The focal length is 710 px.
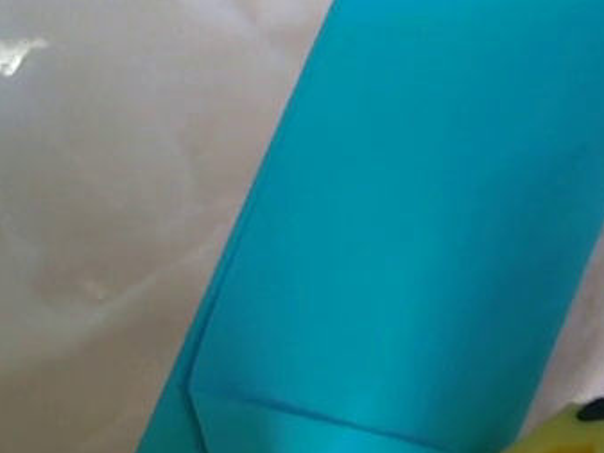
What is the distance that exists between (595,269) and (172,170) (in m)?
0.12

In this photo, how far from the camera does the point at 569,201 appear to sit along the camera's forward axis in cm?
14.2

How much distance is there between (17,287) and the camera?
6.7 centimetres

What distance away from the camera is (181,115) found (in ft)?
0.25

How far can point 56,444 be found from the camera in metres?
0.07

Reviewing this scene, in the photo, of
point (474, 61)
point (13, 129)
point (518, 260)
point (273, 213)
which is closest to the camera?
point (13, 129)

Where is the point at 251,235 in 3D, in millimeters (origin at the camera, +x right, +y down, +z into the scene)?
(-6, 1, 86)

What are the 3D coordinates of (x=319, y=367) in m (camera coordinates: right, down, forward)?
(0.003, 0.020, 0.099)

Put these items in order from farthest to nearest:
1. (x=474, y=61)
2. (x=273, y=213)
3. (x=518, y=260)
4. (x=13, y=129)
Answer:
(x=518, y=260) > (x=474, y=61) > (x=273, y=213) > (x=13, y=129)

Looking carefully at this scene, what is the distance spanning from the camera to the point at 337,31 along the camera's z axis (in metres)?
0.09

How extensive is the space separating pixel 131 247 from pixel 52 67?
20mm

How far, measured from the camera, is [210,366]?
0.279 feet

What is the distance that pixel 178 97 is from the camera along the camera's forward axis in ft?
0.25

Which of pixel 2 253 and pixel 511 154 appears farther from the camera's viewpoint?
pixel 511 154

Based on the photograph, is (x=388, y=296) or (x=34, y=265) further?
(x=388, y=296)

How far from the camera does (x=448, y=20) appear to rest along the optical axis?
0.338 feet

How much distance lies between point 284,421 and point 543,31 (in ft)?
0.26

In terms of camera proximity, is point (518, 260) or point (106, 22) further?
point (518, 260)

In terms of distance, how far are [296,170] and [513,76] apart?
0.163 ft

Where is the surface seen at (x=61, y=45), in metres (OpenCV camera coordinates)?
(-0.022, -0.016, 0.065)

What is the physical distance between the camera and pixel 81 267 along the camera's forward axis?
2.80 inches
